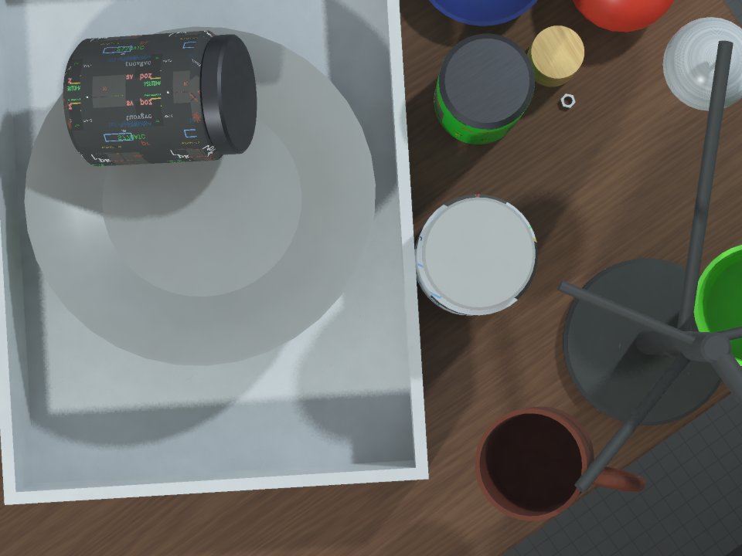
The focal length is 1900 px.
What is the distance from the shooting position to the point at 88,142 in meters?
1.291

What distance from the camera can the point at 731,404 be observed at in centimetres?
235.9

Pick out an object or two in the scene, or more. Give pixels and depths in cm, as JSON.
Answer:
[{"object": "cylinder", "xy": [556, 55], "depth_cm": 136.8}, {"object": "plate", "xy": [210, 225], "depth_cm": 135.8}]

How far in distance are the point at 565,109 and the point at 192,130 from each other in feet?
0.999

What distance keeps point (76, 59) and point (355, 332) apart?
29.4cm

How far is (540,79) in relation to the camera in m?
1.395

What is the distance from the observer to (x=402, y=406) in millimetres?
1410

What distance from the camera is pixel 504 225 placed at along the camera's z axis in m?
1.266

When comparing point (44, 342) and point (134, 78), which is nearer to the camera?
point (134, 78)

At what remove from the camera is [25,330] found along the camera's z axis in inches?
55.62

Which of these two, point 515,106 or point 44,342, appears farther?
point 44,342

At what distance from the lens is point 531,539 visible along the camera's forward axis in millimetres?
2357

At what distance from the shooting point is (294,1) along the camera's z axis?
1.417 metres

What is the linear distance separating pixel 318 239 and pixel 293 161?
63 mm

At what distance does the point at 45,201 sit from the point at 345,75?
244 millimetres

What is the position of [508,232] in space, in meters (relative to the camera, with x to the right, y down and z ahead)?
(0.092, -0.031, 1.266)

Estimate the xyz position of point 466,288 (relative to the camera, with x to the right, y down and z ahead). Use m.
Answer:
(0.064, 0.007, 1.265)
